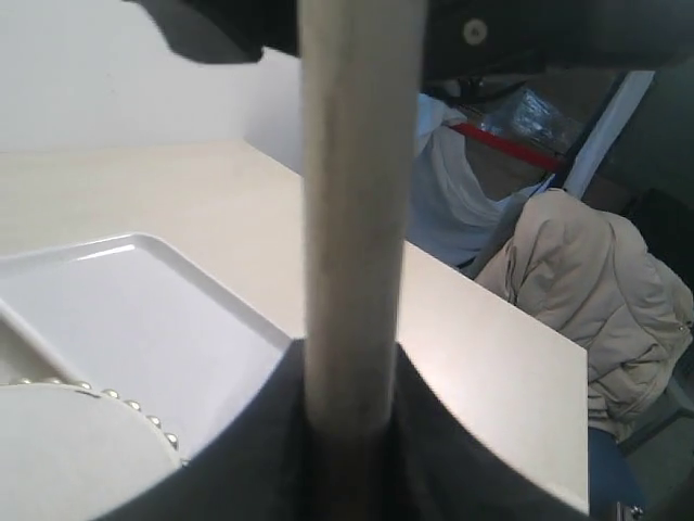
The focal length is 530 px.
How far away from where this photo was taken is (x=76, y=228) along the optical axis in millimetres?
555

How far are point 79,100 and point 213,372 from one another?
0.427 metres

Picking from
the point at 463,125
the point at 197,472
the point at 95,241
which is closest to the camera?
the point at 197,472

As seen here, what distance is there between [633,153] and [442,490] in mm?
3091

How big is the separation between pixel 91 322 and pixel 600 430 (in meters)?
1.314

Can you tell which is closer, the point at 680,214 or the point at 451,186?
the point at 451,186

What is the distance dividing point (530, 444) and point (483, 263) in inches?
37.88

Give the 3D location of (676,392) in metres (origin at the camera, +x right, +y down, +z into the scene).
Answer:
(0.774, 0.365, 1.262)

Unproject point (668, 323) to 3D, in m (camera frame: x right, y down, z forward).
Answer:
(0.801, 0.217, 1.336)

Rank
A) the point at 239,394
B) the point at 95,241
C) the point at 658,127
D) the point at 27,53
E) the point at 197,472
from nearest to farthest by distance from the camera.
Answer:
the point at 197,472
the point at 239,394
the point at 95,241
the point at 27,53
the point at 658,127

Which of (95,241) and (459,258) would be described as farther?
(459,258)

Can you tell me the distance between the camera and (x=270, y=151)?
1171 millimetres

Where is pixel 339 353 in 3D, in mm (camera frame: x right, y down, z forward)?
(-1, 16, 73)

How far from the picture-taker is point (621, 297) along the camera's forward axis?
136.5 cm

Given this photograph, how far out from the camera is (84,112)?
0.695 m

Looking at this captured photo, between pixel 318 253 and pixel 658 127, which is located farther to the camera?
pixel 658 127

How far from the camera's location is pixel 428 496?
63 millimetres

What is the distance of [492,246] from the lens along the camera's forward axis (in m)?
1.478

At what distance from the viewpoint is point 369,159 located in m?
0.061

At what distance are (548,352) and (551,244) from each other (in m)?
0.625

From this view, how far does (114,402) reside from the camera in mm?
253

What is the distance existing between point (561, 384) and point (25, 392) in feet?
2.133

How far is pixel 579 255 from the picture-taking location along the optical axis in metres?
1.355
